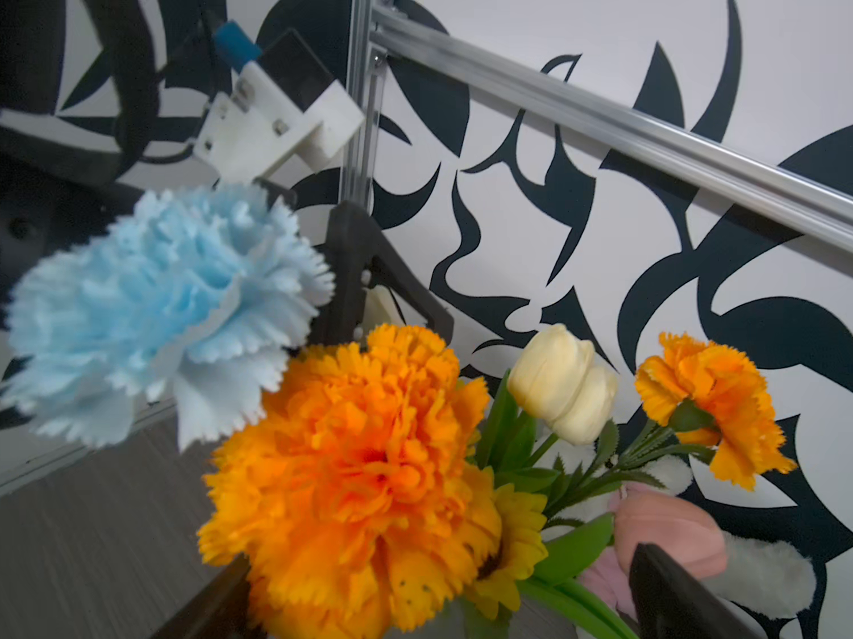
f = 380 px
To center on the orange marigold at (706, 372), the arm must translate right.
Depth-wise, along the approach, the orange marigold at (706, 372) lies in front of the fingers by 8.8 centimeters.
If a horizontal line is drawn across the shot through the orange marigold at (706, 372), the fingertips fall below it.
